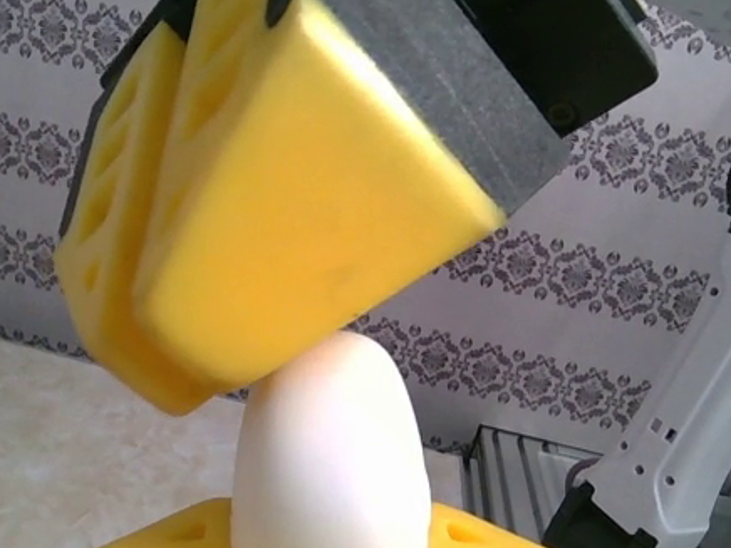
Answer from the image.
(1) Measure the straight-line distance from the spot at [681, 247] to the spot at [98, 285].
1. 181.5 cm
2. 71.1 cm
3. 113.6 cm
4. 289.9 cm
Solution: 2
(2) So how far away from us is the spot at [89, 398] in this picture?
1. 118.5 cm
2. 65.5 cm
3. 36.2 cm
Solution: 2
(3) Find the difference in distance from the camera, the spot at [114, 170] versus the spot at [411, 111].
Solution: 2.1 cm
